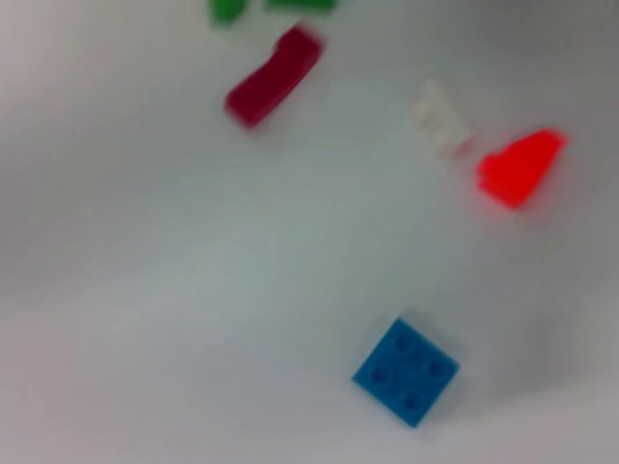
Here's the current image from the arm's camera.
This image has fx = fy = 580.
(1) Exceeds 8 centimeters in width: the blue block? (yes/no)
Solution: no
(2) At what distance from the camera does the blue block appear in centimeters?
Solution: 23.4
